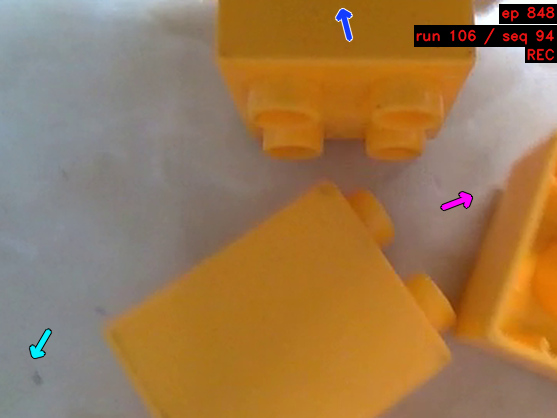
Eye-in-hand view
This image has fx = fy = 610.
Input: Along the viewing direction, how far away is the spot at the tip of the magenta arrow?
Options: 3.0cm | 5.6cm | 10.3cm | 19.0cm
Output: 10.3cm
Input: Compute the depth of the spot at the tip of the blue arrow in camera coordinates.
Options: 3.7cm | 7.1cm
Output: 7.1cm
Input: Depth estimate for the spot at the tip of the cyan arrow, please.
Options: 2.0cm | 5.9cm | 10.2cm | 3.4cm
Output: 10.2cm
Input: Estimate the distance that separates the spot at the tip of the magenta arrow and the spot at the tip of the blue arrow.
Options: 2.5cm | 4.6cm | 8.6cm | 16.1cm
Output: 4.6cm
